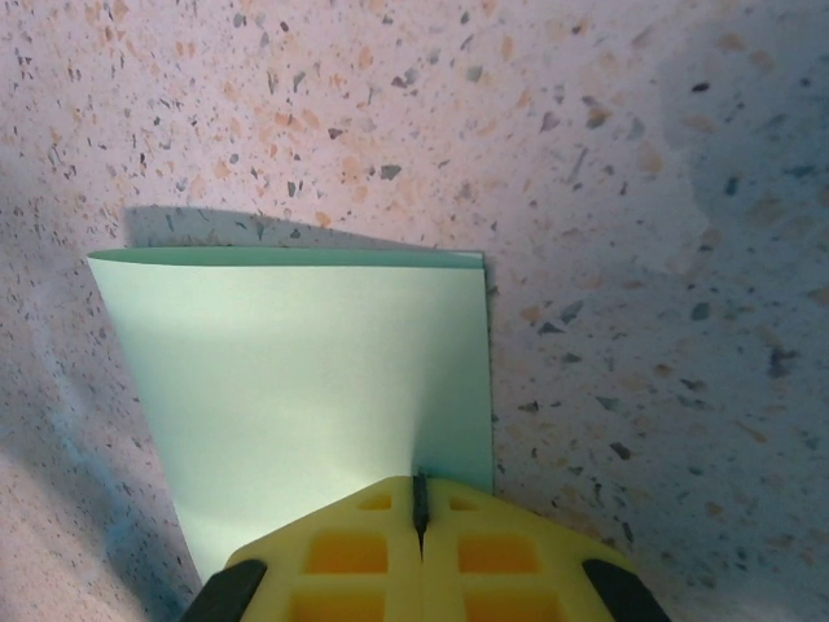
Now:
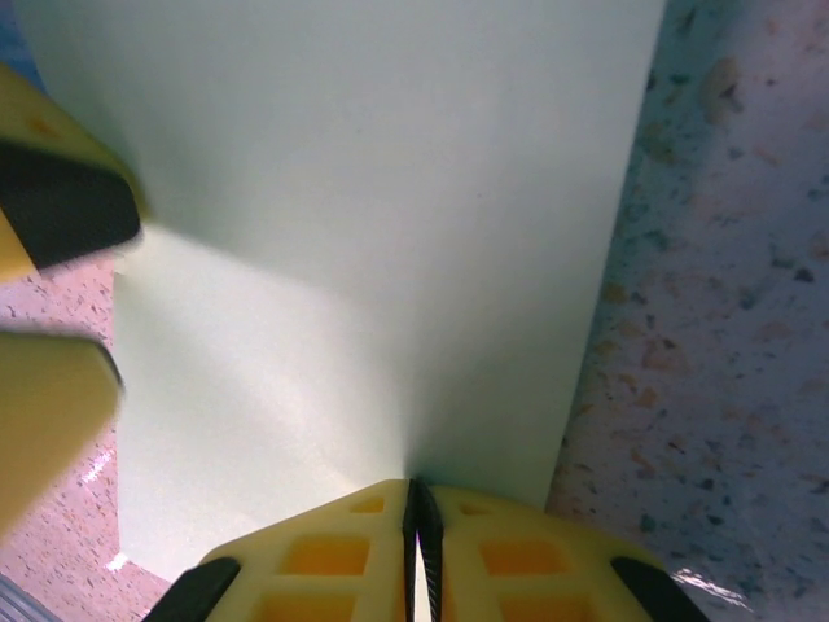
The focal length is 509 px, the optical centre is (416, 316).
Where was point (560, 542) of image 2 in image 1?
on the gripper
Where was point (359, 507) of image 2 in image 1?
on the gripper
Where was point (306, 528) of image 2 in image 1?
on the gripper
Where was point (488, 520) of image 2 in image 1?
on the gripper
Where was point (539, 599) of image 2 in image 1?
on the gripper
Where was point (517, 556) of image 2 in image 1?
on the gripper
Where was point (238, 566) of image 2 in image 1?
on the gripper
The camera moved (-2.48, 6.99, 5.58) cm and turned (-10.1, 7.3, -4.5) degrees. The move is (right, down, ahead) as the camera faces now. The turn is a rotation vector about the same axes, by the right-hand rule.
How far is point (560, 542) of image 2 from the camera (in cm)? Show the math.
In image 1: it moves with the camera, so can't triangulate
Estimated depth ≈ 6.7 cm
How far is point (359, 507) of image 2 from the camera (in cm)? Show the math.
In image 1: it moves with the camera, so can't triangulate
Estimated depth ≈ 7.8 cm
